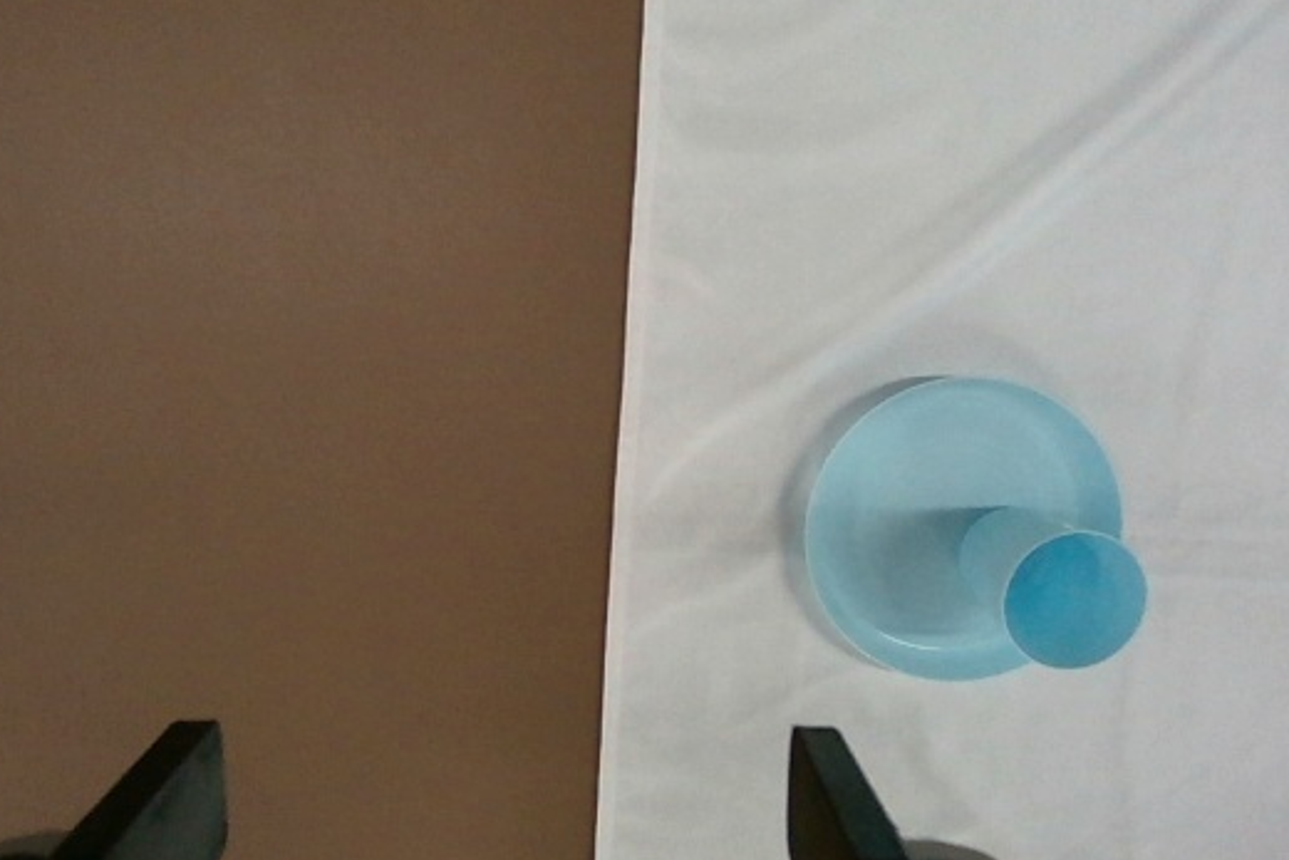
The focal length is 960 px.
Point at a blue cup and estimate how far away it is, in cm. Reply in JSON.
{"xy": [1074, 596], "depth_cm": 51.6}
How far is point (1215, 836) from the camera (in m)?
0.602
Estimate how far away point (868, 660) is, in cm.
59.1
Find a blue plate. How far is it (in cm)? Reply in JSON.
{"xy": [903, 534], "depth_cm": 57.3}
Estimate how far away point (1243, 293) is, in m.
0.550
